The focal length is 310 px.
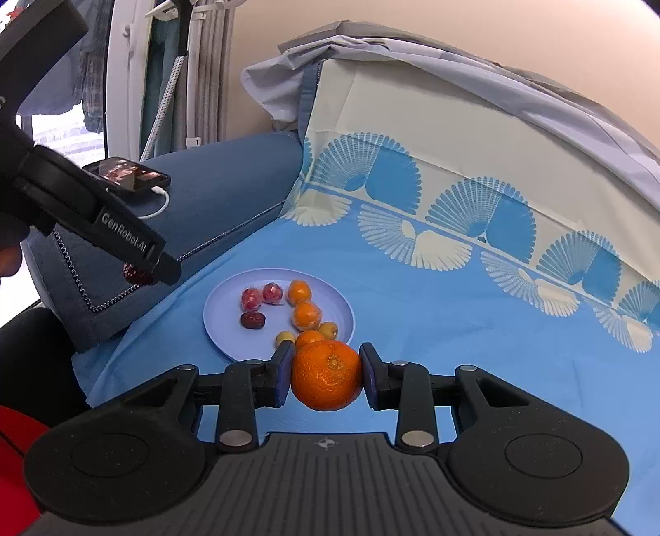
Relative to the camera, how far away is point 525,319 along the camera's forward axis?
0.486 metres

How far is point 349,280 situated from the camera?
526 mm

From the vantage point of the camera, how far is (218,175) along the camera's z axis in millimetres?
490

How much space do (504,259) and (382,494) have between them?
73.1cm

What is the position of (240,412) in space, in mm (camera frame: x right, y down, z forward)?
(-21, 33, 68)

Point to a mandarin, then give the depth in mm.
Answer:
(326, 375), 119 mm

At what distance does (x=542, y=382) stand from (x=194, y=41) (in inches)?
43.73

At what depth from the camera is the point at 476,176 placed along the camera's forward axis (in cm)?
62.2

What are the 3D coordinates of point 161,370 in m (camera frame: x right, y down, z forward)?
(-0.194, 0.110, 0.311)

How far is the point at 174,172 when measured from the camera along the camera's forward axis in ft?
1.406

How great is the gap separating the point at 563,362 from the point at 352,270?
0.421 m

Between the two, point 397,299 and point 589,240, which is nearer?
point 397,299

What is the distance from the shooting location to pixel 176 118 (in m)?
0.788

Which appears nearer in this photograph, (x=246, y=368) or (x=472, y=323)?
(x=246, y=368)

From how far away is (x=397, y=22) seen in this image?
2.137ft

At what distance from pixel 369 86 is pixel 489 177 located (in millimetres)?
355

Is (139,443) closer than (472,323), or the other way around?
(139,443)

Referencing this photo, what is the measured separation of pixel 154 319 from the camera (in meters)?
0.358
